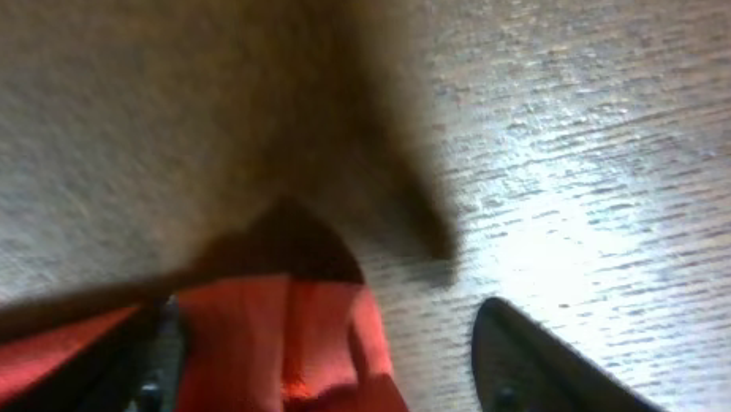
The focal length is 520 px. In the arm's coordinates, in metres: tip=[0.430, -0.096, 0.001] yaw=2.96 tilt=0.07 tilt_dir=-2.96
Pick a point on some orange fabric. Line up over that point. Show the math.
Orange fabric: at (290, 355)
Going straight down, the gripper lands at: (325, 323)
Error right in the picture ≈ -0.006 m
Error up in the picture ≈ -0.003 m
Picture right, in the arm's axes = (cos(yaw), sin(yaw)) = (cos(2.96), sin(2.96)) = (-0.984, 0.181)
Picture up, in the arm's axes = (-sin(yaw), cos(yaw)) = (-0.181, -0.984)
Move = error right · picture right + error up · picture up = -0.006 · (-0.984, 0.181) + (-0.003) · (-0.181, -0.984) = (0.006, 0.002) m
New position = tip + move = (0.430, -0.096) + (0.006, 0.002) = (0.436, -0.094) m
Distance to move = √(0.006² + 0.002²) = 0.006 m
Lined up before the move (within 0.02 m)? 0.006 < 0.02, so yes
